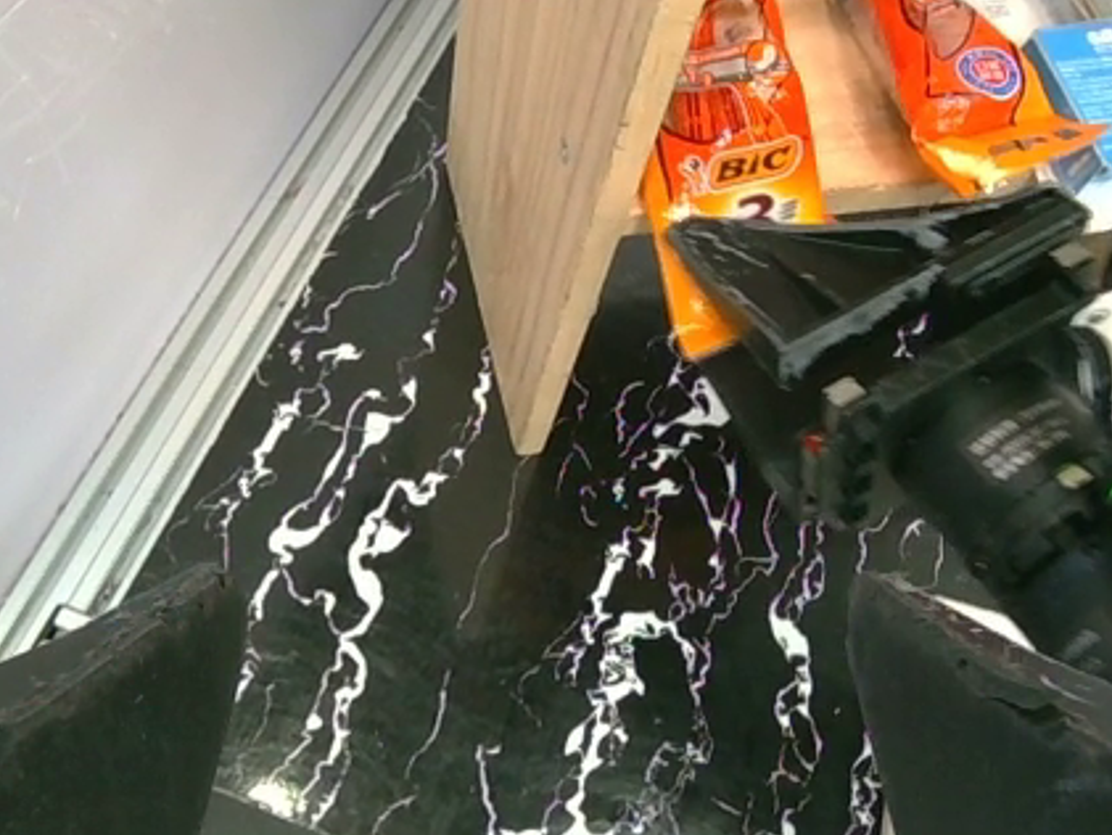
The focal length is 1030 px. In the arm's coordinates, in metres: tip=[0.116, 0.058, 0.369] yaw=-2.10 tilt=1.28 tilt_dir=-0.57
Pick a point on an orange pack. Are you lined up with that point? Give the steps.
Orange pack: at (981, 120)
Spot straight below the gripper: (442, 809)
Offset right in the image ≈ 0.173 m
Offset up in the image ≈ 0.227 m
Image right, in the arm's axes = (cos(yaw), sin(yaw)) = (cos(-2.10), sin(-2.10)) = (-0.505, -0.863)
Image up, in the arm's axes = (-sin(yaw), cos(yaw)) = (0.863, -0.505)
Move = offset right × image right + offset up × image up = 0.173 × (-0.505, -0.863) + 0.227 × (0.863, -0.505) = (0.109, -0.264) m
New position = tip + move = (0.116, 0.058) + (0.109, -0.264) = (0.225, -0.206) m
Distance to move = √(0.109² + (-0.264)²) = 0.286 m
Lined up (within 0.02 m)? 0.286 ≥ 0.02, so no
